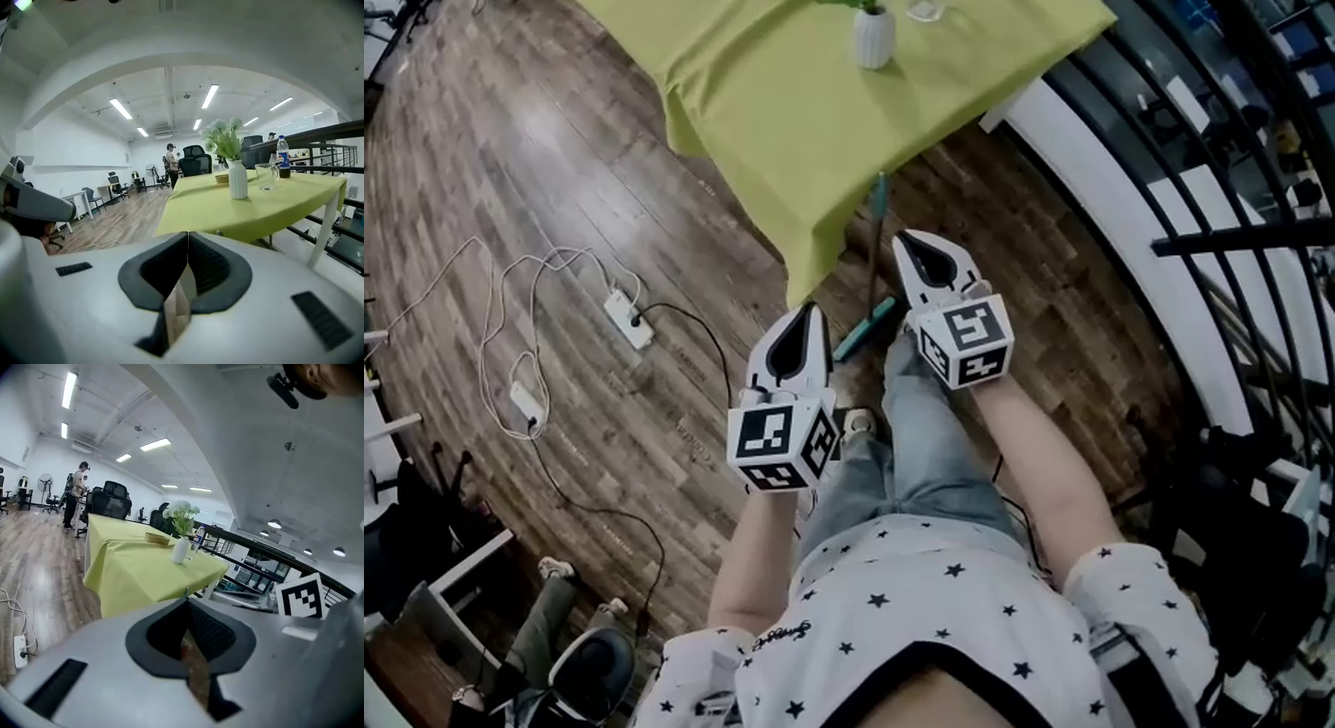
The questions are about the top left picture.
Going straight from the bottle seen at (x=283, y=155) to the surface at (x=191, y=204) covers 2 feet.
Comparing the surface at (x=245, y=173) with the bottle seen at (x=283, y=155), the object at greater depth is the bottle seen at (x=283, y=155).
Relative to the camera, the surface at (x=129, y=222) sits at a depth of 7 feet.
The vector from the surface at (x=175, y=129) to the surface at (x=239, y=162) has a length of 20 feet.
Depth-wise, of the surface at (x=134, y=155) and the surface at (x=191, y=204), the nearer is the surface at (x=191, y=204).
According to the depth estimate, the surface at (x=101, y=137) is 13 feet from the camera.
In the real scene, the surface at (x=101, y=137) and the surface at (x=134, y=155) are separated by 8 feet, point to point.
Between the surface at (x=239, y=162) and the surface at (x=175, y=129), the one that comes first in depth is the surface at (x=239, y=162).
